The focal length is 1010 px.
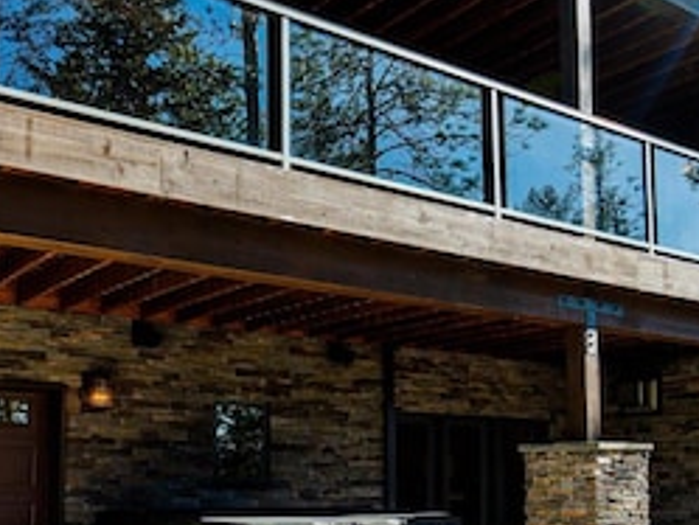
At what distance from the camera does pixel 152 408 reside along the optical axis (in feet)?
30.7

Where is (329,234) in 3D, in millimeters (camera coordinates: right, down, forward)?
(-140, -177, 6552)

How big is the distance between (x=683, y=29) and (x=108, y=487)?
7.09 meters

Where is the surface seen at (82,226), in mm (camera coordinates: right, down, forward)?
(-1498, -203, 5532)

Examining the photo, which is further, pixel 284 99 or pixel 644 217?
pixel 644 217

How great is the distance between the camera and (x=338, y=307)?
8807mm

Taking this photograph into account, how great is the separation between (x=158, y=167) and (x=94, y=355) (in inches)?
151

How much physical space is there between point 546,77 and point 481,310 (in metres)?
4.33

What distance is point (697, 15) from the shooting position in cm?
961

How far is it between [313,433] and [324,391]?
1.55ft

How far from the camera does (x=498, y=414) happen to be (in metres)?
12.3

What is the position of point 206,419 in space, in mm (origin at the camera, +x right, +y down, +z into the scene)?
(-1415, 1545, 9712)

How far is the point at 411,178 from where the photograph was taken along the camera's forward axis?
276 inches

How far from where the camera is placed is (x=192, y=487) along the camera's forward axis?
9.48m

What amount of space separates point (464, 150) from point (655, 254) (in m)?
2.23

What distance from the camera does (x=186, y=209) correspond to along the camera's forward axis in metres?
5.96

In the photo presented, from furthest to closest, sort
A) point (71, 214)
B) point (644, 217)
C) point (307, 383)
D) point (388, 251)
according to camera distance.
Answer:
1. point (307, 383)
2. point (644, 217)
3. point (388, 251)
4. point (71, 214)

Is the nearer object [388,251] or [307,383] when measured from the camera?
[388,251]

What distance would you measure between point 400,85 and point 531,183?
140 centimetres

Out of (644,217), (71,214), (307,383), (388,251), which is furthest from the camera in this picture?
(307,383)

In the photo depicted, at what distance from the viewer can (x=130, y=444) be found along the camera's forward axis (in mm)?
9105

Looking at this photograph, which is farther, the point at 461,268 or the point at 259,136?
the point at 461,268

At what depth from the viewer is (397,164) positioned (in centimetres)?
696
